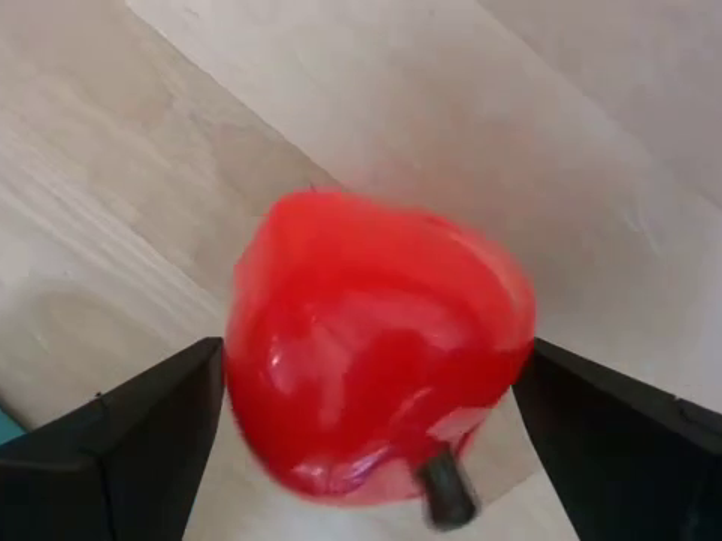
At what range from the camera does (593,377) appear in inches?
3.29

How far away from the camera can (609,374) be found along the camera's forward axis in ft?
0.279

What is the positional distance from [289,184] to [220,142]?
0.020 m

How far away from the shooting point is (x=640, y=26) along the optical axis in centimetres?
9.9

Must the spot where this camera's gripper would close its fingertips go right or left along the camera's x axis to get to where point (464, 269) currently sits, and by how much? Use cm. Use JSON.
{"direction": "right", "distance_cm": 1.7}

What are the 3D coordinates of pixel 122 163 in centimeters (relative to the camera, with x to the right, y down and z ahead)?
(-6.4, -2.9, 12.5)

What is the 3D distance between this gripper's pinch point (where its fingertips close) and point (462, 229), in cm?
3.6

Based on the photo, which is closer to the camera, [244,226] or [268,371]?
[268,371]

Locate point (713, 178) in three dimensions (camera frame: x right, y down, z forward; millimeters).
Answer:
(73, -19, 106)

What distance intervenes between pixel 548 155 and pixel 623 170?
1.6cm

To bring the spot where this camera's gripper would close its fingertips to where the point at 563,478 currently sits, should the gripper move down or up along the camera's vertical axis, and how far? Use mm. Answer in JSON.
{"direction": "down", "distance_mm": 18}

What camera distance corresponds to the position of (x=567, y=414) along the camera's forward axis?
8.7 cm

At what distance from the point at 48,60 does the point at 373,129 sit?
8.7 cm

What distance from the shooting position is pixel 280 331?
8.3cm

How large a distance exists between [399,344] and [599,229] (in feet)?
0.201

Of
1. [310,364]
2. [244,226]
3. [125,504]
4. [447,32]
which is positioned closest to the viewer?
[125,504]

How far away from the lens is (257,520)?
162 mm

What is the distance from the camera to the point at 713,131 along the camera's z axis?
0.339 ft

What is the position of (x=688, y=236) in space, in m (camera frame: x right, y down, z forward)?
(0.070, -0.007, 0.111)

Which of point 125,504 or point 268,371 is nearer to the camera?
point 125,504

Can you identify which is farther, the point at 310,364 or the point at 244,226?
the point at 244,226

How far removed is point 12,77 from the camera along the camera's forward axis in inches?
4.80

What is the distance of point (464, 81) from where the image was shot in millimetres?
107

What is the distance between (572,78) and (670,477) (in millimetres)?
77

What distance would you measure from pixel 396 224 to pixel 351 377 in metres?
0.031

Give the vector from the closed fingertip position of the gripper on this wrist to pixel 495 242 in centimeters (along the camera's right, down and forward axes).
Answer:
(3.0, -2.5, 0.7)

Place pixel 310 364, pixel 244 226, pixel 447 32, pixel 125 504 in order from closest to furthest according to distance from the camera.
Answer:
pixel 125 504 → pixel 310 364 → pixel 447 32 → pixel 244 226
